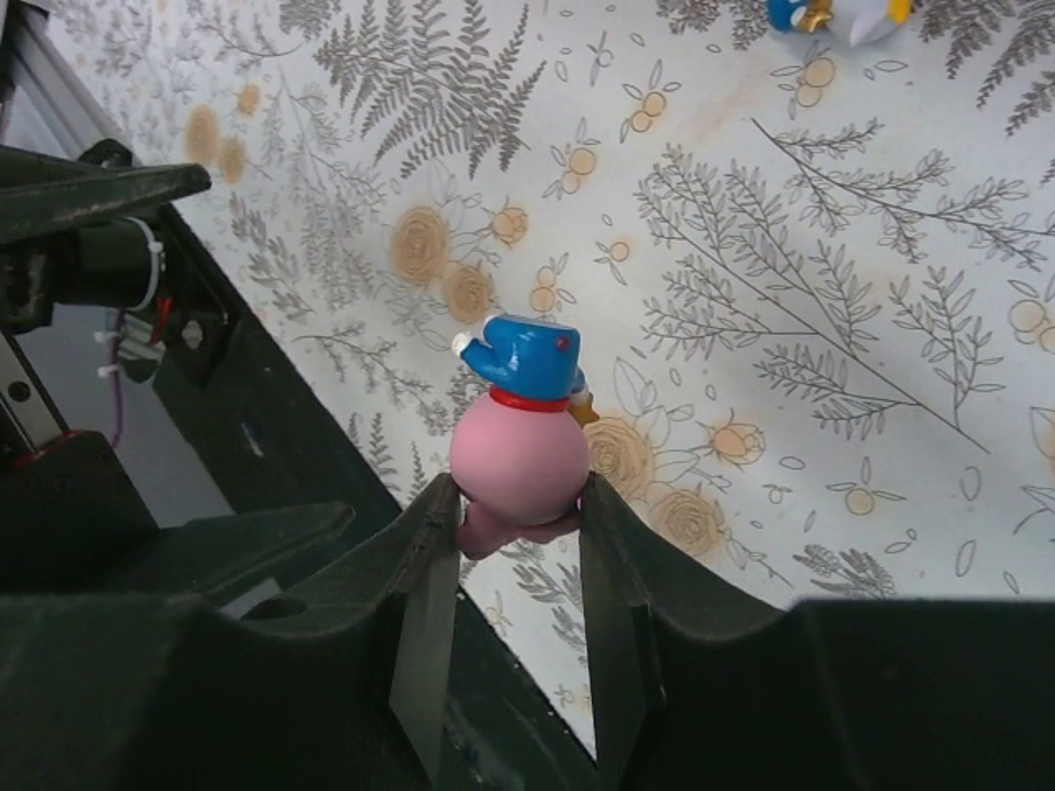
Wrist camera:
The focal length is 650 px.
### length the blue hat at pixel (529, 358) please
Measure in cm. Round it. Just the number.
2

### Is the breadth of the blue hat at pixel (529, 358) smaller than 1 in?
Yep

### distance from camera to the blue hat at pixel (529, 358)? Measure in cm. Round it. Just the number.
13

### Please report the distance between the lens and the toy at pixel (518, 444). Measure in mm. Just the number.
126

